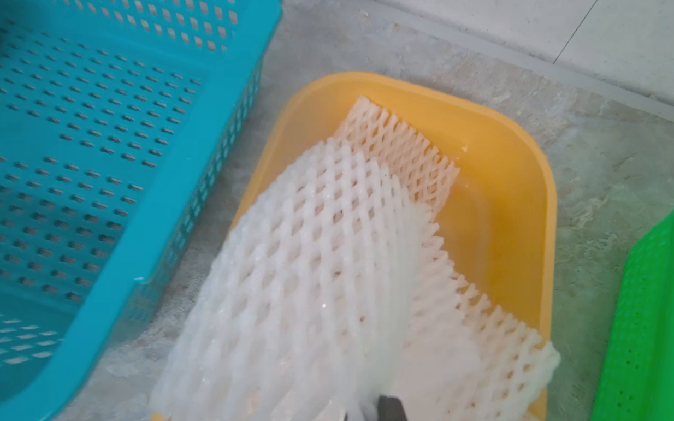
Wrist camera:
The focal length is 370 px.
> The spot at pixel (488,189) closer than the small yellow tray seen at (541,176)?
No.
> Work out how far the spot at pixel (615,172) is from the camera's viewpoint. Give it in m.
The spot at pixel (615,172) sits about 0.279 m away.
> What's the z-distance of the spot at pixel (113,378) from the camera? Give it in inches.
Around 9.0 in.
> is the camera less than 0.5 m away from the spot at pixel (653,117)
Yes.
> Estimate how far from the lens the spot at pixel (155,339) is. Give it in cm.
The spot at pixel (155,339) sits about 23.6 cm away.
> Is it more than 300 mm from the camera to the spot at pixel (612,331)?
No.
